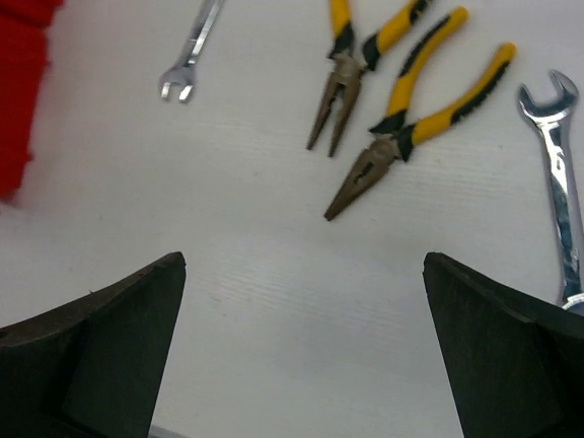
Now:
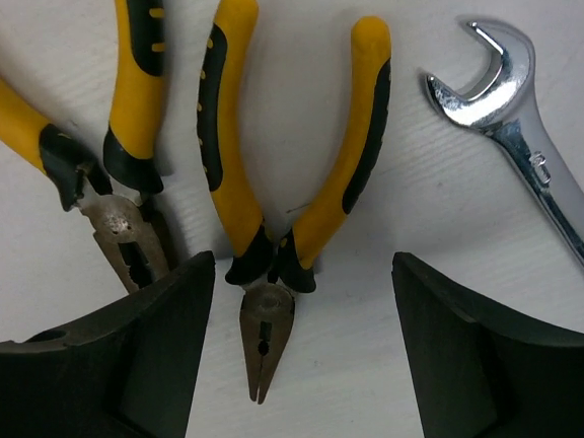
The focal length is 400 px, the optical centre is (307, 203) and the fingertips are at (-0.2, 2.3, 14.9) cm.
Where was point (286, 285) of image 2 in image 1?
[397, 146]
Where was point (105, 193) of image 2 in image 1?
[351, 57]
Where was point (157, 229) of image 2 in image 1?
[357, 88]
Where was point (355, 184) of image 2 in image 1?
[462, 110]
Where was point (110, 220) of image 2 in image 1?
[344, 69]
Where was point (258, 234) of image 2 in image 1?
[401, 111]
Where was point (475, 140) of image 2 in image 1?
[530, 131]
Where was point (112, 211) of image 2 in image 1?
[348, 65]
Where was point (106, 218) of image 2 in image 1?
[343, 68]
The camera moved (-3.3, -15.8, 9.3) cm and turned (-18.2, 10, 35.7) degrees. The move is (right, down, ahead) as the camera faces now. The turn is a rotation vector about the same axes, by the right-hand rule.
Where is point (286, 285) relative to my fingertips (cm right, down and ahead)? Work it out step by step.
Match in image 1: (397, 146)
Lens distortion: small
With the camera's turn undone = (397, 146) rotated by (18.2, -10, -35.7) degrees = (240, -11)
Disparity in y = -11 − 285 = -296 px
Pixels from centre = -11 − 203 = -214 px
Depth = (focal length × move down − pixels from centre × move ahead) ÷ disparity = (400 × (-15.8) − (-214) × 9.3) ÷ (-296) = (-6320 − (-1990.2)) ÷ (-296) = -4329.8 ÷ (-296) = 14.6 cm
Right of the camera = (x − centre x) × depth ÷ focal length = (286 − 307) × 14.6 ÷ 400 = -0.8 cm
Down from the camera = (y − centre y) × depth ÷ focal length = (285 − 203) × 14.6 ÷ 400 = 3.0 cm
From the fingertips = (right, down, depth) − fingertips = (-0.8, 3.0, 14.6) − (-0.2, 2.3, 14.9) = (-0.6, 0.7, -0.3) cm
Would the fingertips close on that exact spot? yes
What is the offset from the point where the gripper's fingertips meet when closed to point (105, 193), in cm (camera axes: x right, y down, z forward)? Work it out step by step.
Match in image 1: (351, 57)
Lens distortion: small
With the camera's turn undone = (351, 57) rotated by (18.2, -10, -35.7) degrees = (129, -82)
Disparity in y = -82 − 193 = -275 px
Pixels from centre = -82 − 203 = -285 px
Depth = (focal length × move down − pixels from centre × move ahead) ÷ disparity = (400 × (-15.8) − (-285) × 9.3) ÷ (-275) = (-6320 − (-2650.5)) ÷ (-275) = -3669.5 ÷ (-275) = 13.3 cm
Right of the camera = (x − centre x) × depth ÷ focal length = (105 − 307) × 13.3 ÷ 400 = -6.7 cm
Down from the camera = (y − centre y) × depth ÷ focal length = (193 − 203) × 13.3 ÷ 400 = -0.3 cm
From the fingertips = (right, down, depth) − fingertips = (-6.7, -0.3, 13.3) − (-0.2, 2.3, 14.9) = (-6.5, -2.6, -1.6) cm
Would the fingertips close on that exact spot? no
